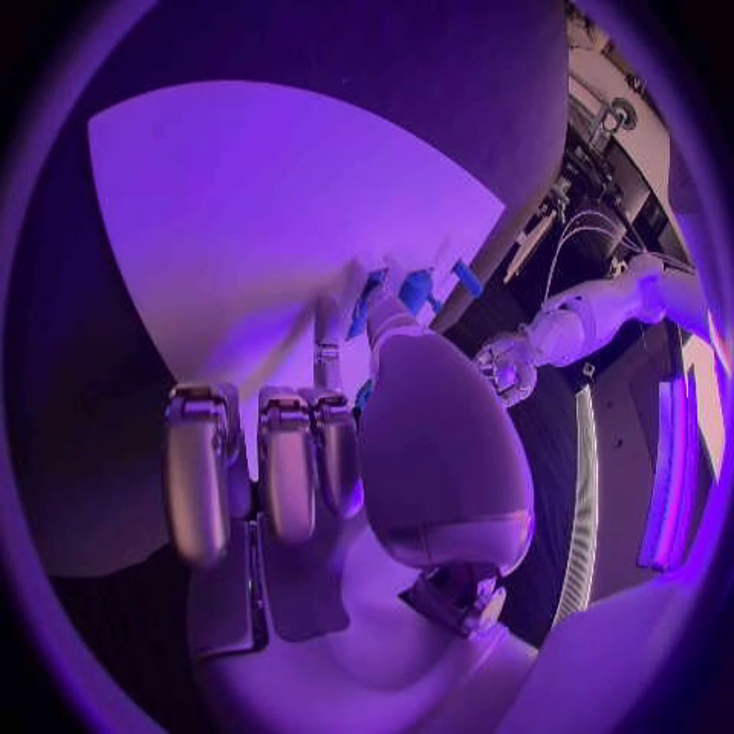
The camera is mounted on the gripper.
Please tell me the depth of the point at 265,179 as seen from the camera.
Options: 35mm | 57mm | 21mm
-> 57mm
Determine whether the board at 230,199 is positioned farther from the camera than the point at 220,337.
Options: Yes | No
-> No
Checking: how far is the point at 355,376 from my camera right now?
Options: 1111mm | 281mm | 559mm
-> 281mm
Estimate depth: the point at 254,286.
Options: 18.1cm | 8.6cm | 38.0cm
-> 8.6cm
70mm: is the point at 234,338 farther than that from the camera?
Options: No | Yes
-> Yes
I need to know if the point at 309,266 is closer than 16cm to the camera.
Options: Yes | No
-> Yes
